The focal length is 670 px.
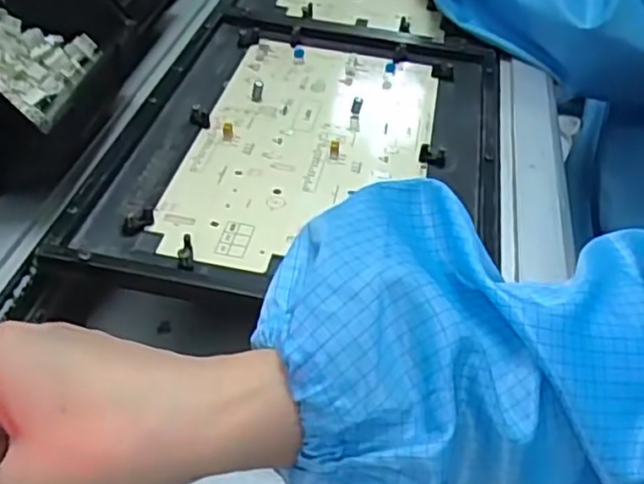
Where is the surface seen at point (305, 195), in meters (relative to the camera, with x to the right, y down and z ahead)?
(-0.011, -0.032, 0.462)

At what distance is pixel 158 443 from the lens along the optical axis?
21.4 centimetres

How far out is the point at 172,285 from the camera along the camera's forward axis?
0.39 m

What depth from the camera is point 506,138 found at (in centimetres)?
52.6

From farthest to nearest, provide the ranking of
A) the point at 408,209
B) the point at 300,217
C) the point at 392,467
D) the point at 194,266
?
the point at 300,217 → the point at 194,266 → the point at 408,209 → the point at 392,467

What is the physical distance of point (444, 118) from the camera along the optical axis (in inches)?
21.75

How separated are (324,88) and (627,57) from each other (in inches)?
9.69

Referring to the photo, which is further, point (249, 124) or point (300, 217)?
point (249, 124)

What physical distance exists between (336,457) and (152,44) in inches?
18.08

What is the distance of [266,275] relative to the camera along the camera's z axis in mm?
406

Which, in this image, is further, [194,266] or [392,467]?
[194,266]

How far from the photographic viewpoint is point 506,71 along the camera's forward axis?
0.59m

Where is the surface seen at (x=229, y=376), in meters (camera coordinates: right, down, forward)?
(-0.032, 0.046, 0.228)

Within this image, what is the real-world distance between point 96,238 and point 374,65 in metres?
0.30

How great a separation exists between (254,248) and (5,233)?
0.15m

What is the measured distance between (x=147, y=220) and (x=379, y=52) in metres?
0.29

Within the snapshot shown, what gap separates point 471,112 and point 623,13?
136mm

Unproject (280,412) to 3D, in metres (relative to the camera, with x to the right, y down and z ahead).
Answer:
(-0.014, 0.056, 0.221)

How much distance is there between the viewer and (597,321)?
0.831 feet

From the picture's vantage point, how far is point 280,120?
52.2 centimetres

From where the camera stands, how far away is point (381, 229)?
0.28 metres

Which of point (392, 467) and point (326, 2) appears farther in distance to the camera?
point (326, 2)

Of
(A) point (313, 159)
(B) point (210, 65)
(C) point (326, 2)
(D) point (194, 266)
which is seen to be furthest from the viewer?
(C) point (326, 2)
